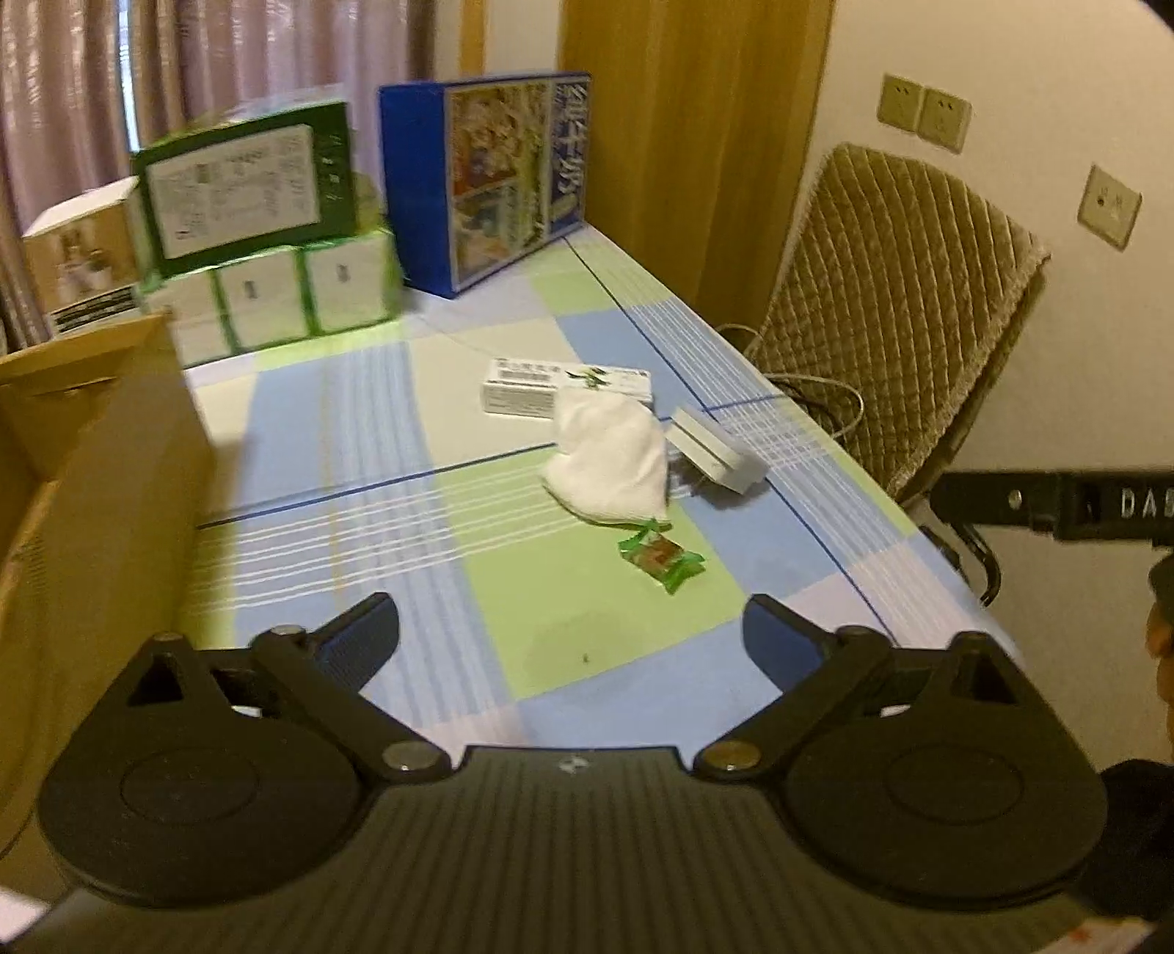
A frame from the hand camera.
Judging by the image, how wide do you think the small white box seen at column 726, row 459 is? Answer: approximately 2.9 cm
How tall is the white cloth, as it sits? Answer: approximately 4.9 cm
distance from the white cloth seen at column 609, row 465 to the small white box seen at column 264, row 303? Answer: approximately 36.2 cm
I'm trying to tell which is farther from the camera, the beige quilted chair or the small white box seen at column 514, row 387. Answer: the beige quilted chair
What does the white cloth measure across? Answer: approximately 7.3 cm
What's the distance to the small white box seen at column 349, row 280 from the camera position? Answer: approximately 46.4 cm
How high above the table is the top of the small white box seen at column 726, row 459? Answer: approximately 5.2 cm
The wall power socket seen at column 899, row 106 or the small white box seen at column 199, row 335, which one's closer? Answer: the small white box
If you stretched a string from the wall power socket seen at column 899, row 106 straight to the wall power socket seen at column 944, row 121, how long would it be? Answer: approximately 9.1 cm
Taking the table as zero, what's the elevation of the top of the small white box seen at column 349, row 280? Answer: approximately 8.5 cm
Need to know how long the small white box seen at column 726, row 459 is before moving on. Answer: approximately 7.1 cm
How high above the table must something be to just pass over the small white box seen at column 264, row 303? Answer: approximately 9.0 cm
